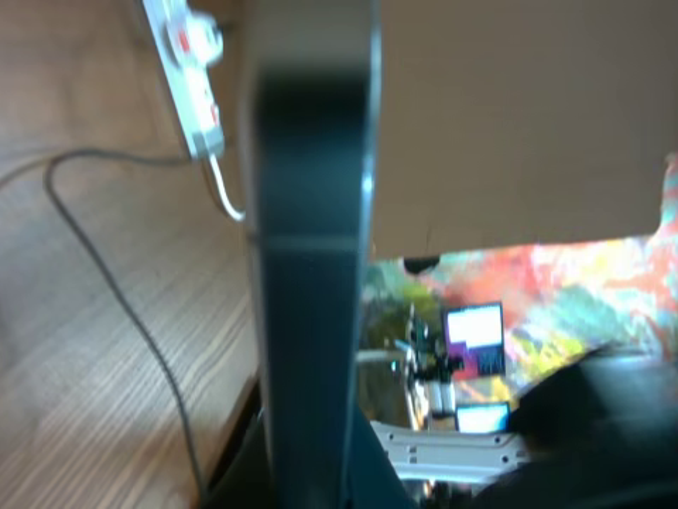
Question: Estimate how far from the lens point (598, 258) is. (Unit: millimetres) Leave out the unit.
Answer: 2493

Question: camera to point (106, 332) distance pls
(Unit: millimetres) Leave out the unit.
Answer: 380

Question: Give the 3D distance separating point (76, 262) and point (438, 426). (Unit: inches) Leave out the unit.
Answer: 86.1

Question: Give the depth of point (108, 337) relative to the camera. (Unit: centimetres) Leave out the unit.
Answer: 38.2

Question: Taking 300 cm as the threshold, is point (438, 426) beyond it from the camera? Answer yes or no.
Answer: no

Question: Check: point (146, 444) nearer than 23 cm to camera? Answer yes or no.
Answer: no

